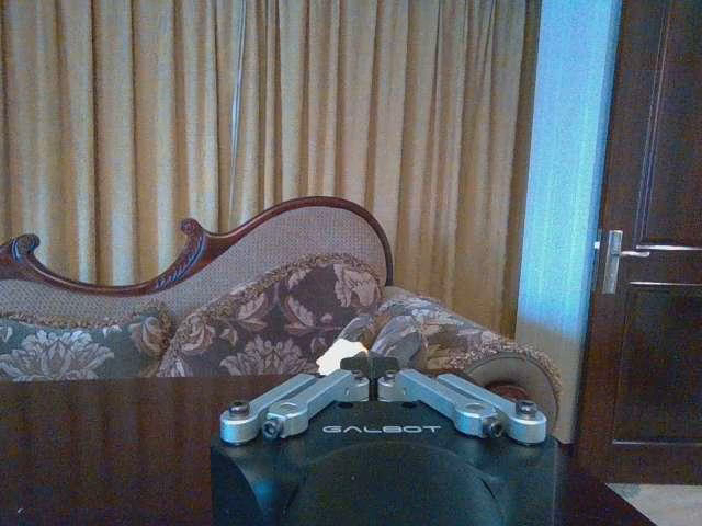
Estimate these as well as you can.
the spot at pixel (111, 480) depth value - 0.33 meters
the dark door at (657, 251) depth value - 1.58 meters
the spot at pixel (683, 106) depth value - 1.53 meters
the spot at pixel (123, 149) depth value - 2.00 meters
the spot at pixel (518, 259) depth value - 2.49 meters
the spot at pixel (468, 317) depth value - 2.51 meters
